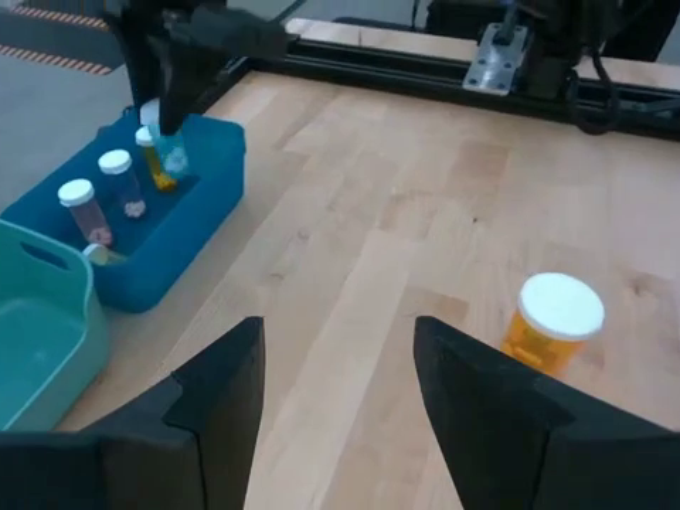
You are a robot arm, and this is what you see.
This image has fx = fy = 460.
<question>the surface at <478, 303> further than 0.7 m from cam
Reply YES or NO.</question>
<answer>NO</answer>
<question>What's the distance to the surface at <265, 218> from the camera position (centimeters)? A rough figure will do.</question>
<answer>42 cm</answer>
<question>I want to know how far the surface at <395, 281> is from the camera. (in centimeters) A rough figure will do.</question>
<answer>37 cm</answer>
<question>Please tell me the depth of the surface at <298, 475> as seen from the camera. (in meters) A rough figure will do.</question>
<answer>0.27 m</answer>
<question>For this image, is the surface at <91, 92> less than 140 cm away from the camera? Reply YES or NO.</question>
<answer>NO</answer>
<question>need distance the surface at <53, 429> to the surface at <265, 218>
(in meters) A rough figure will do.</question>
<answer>0.23 m</answer>
